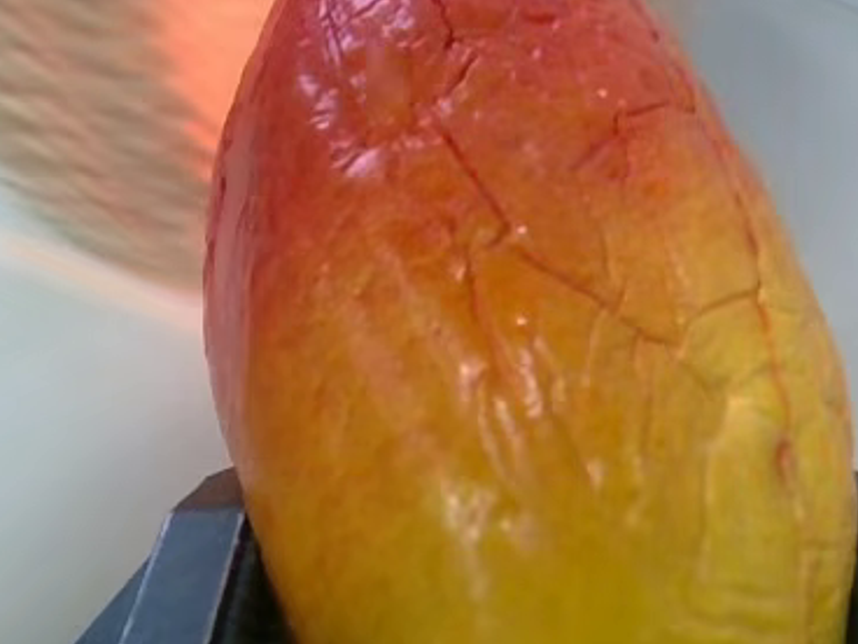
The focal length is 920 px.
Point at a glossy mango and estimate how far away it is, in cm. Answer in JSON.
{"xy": [525, 362], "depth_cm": 5.8}
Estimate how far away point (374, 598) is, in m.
0.060
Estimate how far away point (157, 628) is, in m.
0.065
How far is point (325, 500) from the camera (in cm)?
6.2
